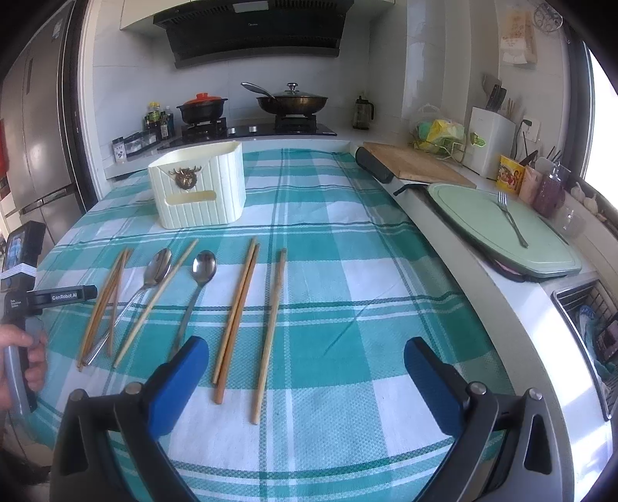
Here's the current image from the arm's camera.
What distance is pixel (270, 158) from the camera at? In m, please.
0.720 m

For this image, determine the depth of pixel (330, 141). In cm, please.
75.0 cm

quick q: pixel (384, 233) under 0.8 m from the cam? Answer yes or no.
yes

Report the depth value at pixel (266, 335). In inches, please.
8.9 in

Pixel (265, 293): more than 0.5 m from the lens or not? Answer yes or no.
no

